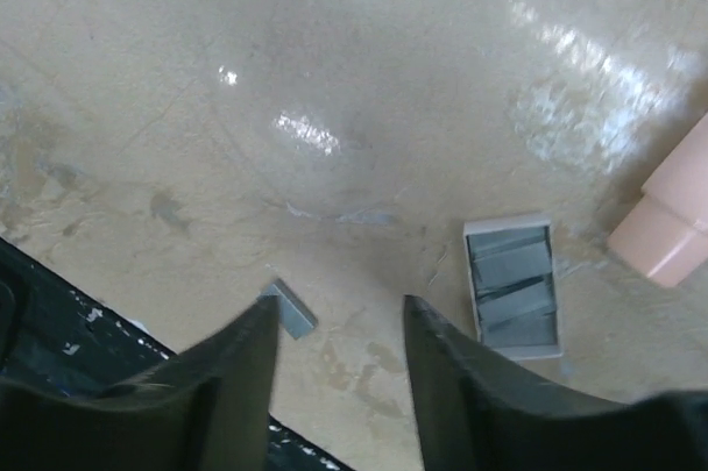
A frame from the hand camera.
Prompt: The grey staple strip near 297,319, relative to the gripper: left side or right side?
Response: To line up with the grey staple strip near 297,319, the gripper must shift left.

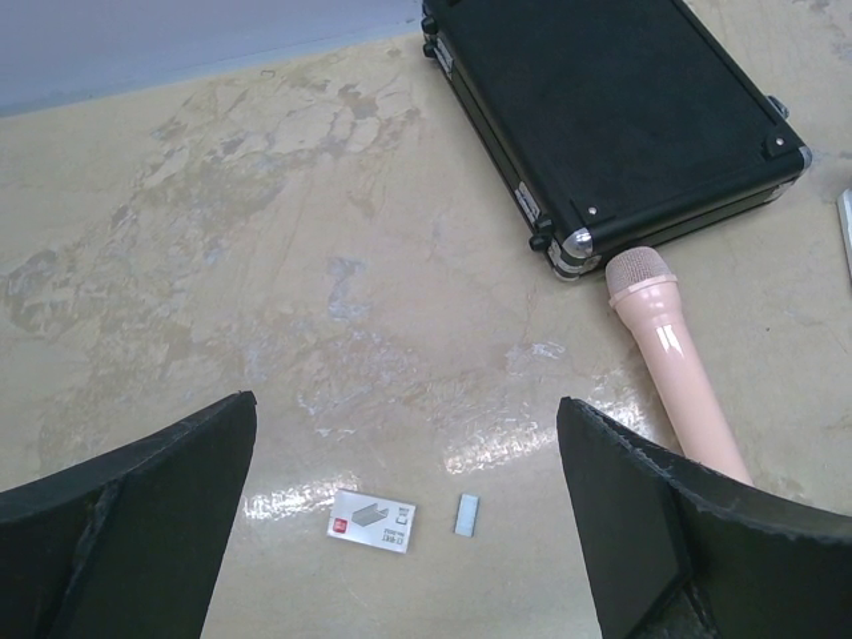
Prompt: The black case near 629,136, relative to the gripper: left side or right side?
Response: To line up with the black case near 629,136, the gripper must shift right.

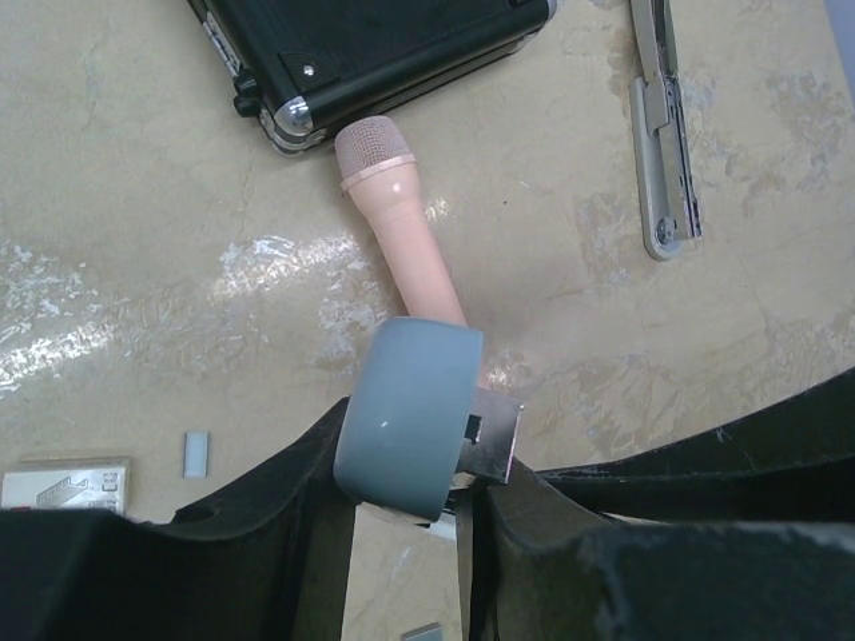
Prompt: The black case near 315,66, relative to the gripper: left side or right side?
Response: To line up with the black case near 315,66, the gripper must shift left.

